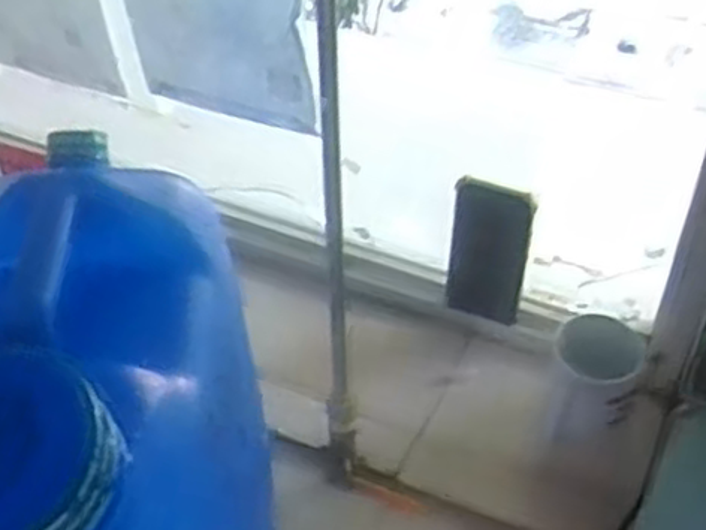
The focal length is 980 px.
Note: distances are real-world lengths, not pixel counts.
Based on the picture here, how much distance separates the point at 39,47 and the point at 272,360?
1.424 ft

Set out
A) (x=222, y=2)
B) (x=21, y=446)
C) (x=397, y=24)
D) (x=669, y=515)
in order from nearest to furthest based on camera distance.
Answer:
(x=21, y=446), (x=669, y=515), (x=222, y=2), (x=397, y=24)

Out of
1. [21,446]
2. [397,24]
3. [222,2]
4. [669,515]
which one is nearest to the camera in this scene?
[21,446]

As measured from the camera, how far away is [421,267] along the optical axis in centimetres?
103.6

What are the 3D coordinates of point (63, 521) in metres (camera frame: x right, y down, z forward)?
(-0.128, 0.114, 0.434)

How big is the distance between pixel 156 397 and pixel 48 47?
0.65m

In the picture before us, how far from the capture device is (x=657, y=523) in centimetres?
56.4

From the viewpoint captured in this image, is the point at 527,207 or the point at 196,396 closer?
the point at 196,396

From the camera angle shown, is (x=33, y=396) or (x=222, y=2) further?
(x=222, y=2)

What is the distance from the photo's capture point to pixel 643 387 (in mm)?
884

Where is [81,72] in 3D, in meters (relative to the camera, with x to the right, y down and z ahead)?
(-0.297, -0.210, 1.071)

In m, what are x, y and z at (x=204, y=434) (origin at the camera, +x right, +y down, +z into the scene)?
(-0.089, 0.101, 0.586)

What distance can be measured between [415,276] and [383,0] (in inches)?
68.27

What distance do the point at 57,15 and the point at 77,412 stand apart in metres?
0.68

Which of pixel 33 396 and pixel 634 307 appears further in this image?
pixel 634 307

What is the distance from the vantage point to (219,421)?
1.972 feet

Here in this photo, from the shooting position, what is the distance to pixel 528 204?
2.952 ft

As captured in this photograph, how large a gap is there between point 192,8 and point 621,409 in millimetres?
543

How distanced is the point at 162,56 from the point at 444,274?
0.36 m

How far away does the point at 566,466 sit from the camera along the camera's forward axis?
0.89 m

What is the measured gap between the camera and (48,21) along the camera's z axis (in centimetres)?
104.1

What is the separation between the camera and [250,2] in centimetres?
87.2

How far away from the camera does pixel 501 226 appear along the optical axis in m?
0.92
